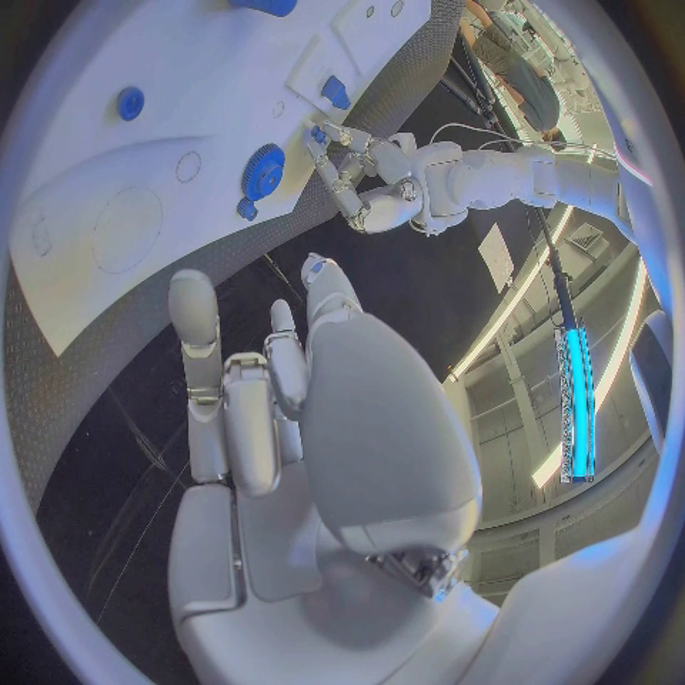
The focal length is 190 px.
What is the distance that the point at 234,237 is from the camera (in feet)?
0.798

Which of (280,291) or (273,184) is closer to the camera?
(273,184)

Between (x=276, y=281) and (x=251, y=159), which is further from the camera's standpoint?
(x=276, y=281)

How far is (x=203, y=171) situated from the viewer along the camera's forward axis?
11.9 centimetres

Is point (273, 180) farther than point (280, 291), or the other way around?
point (280, 291)

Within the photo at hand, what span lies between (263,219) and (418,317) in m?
1.025

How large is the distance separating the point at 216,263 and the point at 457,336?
4.189 feet

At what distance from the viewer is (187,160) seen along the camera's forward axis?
3.81 inches

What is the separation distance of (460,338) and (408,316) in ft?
1.252

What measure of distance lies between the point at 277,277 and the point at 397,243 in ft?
2.171

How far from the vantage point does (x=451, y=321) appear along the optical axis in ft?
3.524

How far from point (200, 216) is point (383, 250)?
3.181ft

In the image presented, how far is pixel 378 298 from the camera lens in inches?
41.88

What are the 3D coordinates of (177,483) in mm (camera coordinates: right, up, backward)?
(-506, -363, -427)

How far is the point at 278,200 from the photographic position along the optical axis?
0.908 ft

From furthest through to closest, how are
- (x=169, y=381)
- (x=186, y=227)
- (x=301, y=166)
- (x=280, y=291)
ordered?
(x=280, y=291) → (x=169, y=381) → (x=301, y=166) → (x=186, y=227)

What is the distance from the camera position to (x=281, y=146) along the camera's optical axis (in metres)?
0.182

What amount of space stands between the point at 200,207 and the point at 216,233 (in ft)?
0.163

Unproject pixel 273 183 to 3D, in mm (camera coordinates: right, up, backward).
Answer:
(-75, 151, -194)

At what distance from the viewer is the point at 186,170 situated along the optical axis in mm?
102

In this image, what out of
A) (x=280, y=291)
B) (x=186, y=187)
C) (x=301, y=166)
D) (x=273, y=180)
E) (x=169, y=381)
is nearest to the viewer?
(x=186, y=187)

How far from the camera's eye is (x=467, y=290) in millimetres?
1018

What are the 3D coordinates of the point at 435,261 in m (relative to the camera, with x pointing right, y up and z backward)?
(0.583, 0.372, -1.001)
